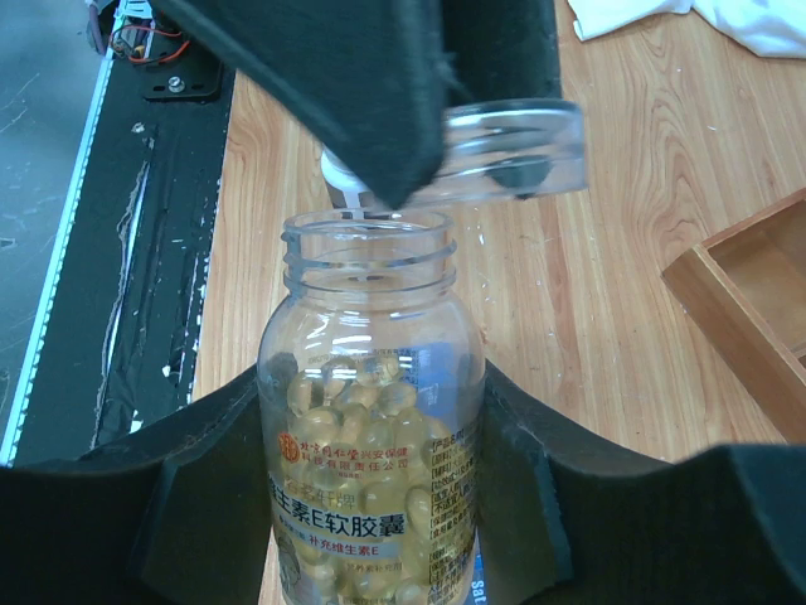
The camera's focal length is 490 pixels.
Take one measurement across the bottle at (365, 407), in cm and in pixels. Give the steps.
Physical size ~ 4.5 cm
Opposite edges: (262, 407), (480, 407)
Size in pixels = 480 - 262 = 218 px
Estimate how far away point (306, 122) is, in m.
0.07
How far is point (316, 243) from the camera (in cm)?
8.8
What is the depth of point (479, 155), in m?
0.07
